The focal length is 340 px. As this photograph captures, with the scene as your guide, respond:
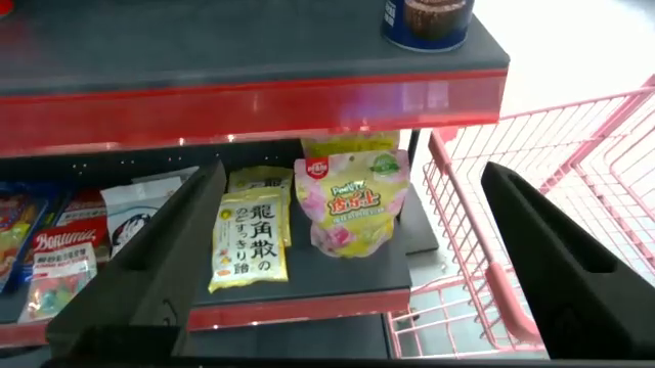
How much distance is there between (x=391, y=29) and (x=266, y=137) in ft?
0.390

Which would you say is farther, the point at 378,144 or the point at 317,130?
the point at 378,144

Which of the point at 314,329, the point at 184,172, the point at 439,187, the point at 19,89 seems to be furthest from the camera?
the point at 314,329

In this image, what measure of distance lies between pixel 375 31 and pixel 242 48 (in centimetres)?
10.1

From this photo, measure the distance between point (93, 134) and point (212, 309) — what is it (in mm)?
391

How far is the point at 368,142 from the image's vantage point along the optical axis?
0.559 m

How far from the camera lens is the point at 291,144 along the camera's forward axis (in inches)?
26.53

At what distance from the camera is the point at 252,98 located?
22.9 centimetres

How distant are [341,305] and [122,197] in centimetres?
43.5

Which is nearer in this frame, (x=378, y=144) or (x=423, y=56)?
(x=423, y=56)

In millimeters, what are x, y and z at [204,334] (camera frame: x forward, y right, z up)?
(872, -315, -391)

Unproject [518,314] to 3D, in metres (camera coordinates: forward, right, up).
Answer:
(0.315, 0.180, -0.122)

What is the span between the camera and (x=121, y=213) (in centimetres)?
59.9

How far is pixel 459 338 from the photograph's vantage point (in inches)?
37.61

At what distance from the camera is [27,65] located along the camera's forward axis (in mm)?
241

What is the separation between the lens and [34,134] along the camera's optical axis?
230 millimetres

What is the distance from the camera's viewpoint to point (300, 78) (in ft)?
0.748
